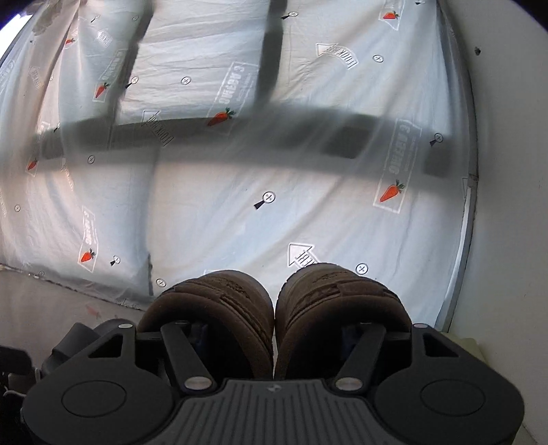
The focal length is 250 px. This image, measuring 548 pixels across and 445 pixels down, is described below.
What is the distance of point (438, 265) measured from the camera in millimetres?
559

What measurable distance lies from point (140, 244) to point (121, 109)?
420 mm

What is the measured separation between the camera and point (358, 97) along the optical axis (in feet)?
1.712

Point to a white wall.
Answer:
(506,170)

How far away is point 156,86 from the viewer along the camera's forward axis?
1.864ft

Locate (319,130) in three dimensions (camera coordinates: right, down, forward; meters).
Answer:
(0.107, -0.274, 0.543)

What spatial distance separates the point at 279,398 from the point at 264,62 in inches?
27.97

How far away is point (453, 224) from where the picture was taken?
536 millimetres

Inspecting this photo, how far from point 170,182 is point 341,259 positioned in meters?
0.459

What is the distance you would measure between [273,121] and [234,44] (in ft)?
0.938

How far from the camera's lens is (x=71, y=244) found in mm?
684

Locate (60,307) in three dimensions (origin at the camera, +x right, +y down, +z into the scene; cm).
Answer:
(-59.6, 16.4, 51.8)

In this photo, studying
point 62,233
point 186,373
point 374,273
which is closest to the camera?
point 186,373

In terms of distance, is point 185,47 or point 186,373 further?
point 185,47

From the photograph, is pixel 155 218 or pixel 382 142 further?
pixel 155 218

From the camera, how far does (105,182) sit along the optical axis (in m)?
0.609

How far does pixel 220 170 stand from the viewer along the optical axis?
575mm

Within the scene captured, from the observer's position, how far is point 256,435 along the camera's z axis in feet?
0.133
